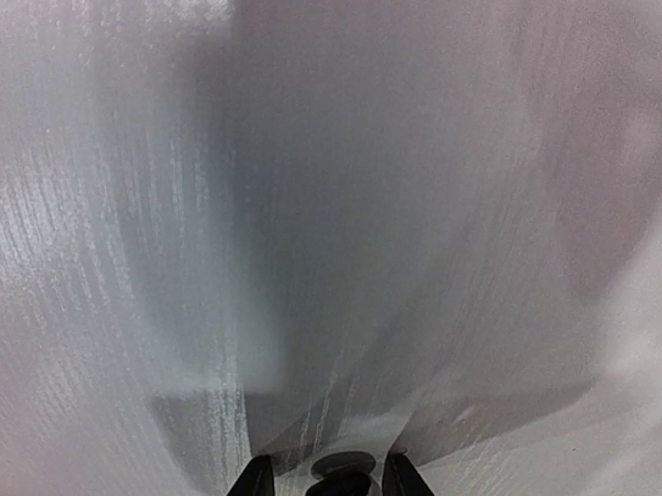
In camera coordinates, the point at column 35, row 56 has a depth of 4.2 centimeters.
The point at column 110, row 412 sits 8.2 centimeters from the camera.
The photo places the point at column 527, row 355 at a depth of 7.6 centimeters.
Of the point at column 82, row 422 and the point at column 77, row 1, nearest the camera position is the point at column 77, row 1.
